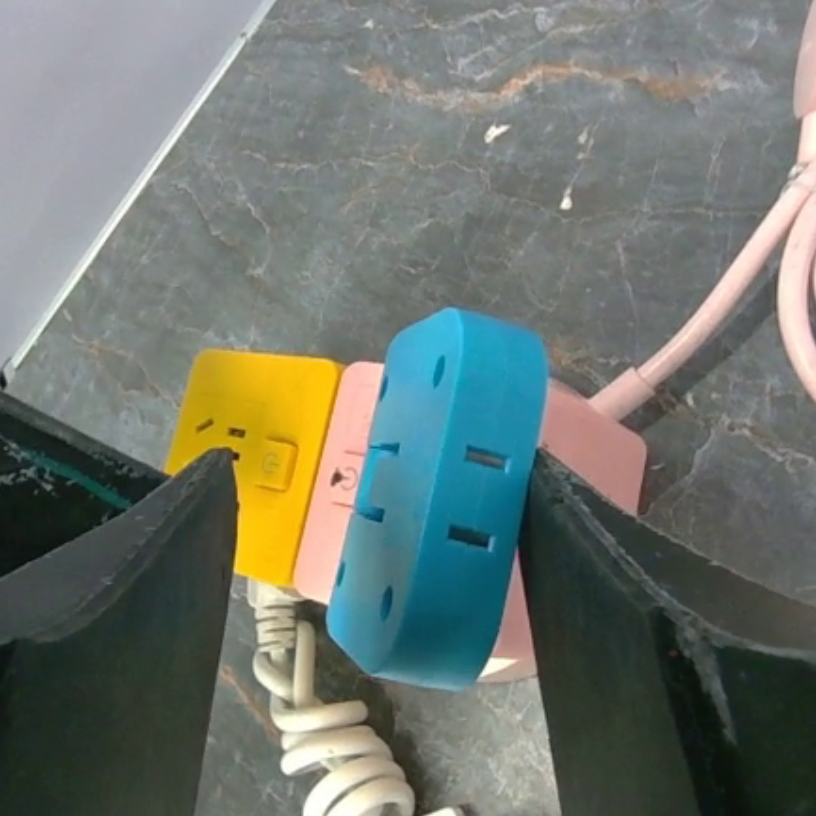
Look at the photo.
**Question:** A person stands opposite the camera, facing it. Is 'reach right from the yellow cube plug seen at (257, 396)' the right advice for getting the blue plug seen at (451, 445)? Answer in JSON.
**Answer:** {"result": "no"}

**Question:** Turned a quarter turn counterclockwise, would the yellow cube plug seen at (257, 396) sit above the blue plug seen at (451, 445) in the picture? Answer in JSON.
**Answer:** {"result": "no"}

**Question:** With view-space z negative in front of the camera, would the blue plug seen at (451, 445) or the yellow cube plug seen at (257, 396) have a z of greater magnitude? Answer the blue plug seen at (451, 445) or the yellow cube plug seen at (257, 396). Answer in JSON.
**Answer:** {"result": "the yellow cube plug"}

